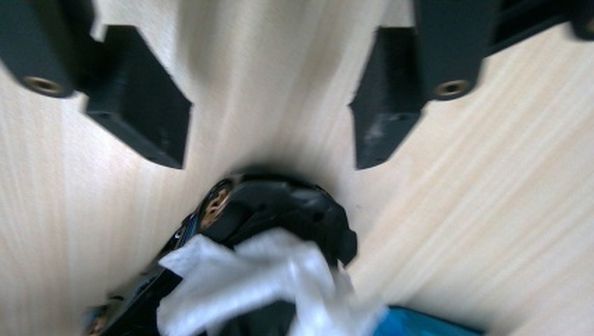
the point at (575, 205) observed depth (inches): 6.6
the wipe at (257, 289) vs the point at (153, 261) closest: wipe at (257, 289)
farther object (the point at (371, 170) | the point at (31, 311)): point at (31, 311)
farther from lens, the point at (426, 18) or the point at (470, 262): point at (470, 262)
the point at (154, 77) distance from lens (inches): 2.9
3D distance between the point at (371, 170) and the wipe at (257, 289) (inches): 3.0
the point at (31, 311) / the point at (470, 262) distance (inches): 10.5
